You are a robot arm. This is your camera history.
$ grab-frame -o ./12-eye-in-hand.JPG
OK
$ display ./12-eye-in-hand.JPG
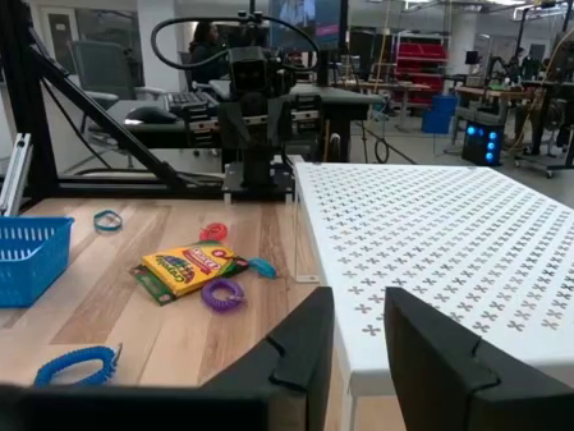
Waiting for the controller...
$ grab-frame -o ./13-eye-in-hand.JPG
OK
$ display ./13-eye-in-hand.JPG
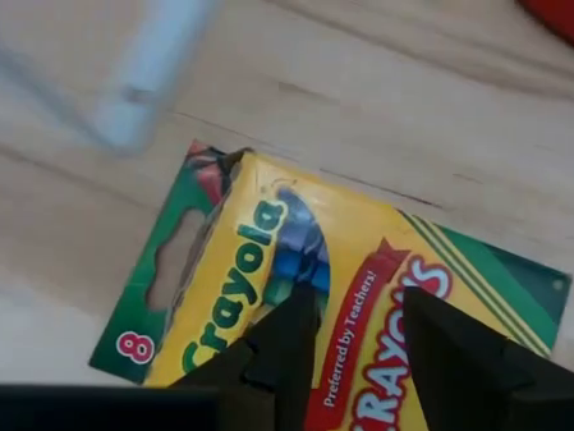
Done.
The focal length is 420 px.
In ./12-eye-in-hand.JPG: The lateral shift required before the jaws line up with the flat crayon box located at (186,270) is 16 cm left.
